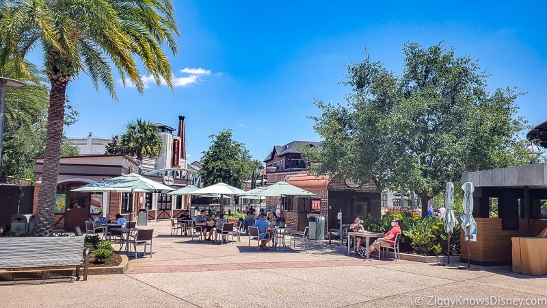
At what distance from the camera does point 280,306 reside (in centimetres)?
662

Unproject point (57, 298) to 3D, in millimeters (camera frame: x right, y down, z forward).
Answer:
(-3640, 2433, 6766)

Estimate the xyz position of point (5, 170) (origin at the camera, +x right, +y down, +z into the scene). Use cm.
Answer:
(-1985, 119, 2975)

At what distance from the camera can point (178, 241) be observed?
53.9ft

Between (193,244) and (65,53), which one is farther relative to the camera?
(193,244)

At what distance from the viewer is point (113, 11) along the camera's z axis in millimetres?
10141

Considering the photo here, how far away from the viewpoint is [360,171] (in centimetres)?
1389

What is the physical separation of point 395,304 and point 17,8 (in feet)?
38.7

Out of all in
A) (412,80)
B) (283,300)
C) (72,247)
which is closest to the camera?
(283,300)

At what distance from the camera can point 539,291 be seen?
314 inches

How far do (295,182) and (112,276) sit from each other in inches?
533

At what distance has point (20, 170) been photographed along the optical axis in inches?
1280

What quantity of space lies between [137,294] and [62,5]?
7952 millimetres

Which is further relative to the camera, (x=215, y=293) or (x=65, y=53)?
(x=65, y=53)

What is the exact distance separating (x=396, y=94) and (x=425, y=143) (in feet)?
6.52

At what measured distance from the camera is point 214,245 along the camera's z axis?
15.2 metres

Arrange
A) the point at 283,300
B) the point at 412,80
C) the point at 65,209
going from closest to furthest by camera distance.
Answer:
the point at 283,300 → the point at 412,80 → the point at 65,209

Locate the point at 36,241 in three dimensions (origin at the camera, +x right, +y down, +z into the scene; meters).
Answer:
(-4.85, 1.80, 8.23)

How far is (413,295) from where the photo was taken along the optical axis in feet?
24.8

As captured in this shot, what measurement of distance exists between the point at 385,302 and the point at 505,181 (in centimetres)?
574

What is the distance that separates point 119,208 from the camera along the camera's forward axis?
850 inches

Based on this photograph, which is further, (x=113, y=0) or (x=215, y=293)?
(x=113, y=0)

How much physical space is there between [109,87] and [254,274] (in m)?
9.20
